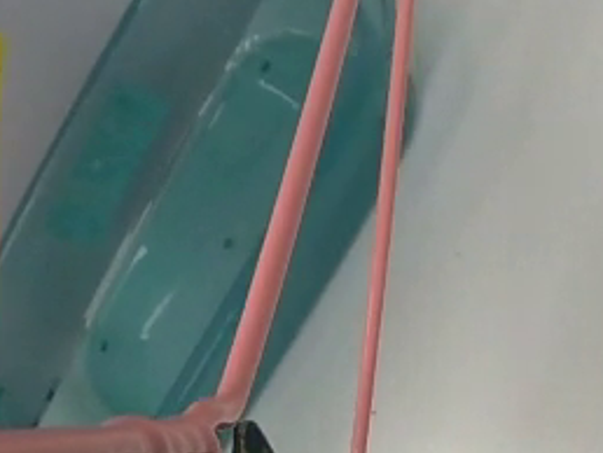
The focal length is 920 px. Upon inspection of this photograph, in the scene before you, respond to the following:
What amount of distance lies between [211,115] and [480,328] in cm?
28.9

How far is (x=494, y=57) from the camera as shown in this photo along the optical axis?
54.2 centimetres

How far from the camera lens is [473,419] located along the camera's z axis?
46.5 centimetres

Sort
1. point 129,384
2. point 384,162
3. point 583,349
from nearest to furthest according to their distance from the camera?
point 583,349
point 384,162
point 129,384

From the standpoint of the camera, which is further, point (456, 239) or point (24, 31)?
point (24, 31)

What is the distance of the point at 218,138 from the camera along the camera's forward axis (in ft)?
2.202

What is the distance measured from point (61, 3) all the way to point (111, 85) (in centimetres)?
7.5

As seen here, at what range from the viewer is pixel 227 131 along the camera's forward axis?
0.668 meters

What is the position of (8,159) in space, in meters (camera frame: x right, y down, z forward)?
(-0.220, -0.050, 0.683)

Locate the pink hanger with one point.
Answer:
(300,169)

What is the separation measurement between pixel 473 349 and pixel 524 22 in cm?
19.1

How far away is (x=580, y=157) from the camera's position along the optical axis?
0.483 m

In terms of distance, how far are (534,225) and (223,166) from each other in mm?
251

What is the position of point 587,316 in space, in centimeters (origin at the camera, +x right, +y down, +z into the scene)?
(13.8, 4.4, 44.8)

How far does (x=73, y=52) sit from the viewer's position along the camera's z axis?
69.1 cm

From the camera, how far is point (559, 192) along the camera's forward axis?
1.586ft

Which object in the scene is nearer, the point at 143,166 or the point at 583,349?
the point at 583,349

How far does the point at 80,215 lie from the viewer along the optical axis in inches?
26.45
